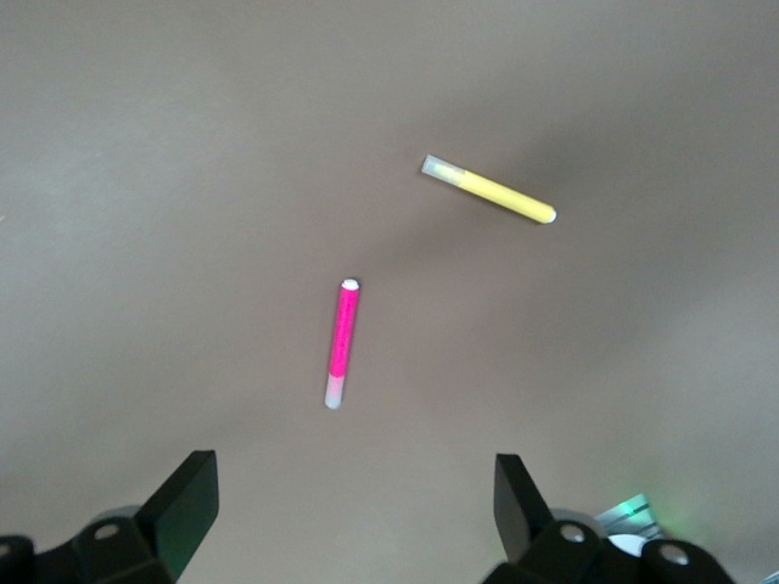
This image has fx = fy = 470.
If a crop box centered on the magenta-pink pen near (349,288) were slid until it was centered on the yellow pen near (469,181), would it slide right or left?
right
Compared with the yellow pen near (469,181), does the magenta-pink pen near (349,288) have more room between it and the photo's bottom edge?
no
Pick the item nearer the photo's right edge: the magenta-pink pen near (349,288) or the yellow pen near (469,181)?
the yellow pen
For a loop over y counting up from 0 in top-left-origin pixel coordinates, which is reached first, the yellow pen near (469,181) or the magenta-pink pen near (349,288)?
the yellow pen
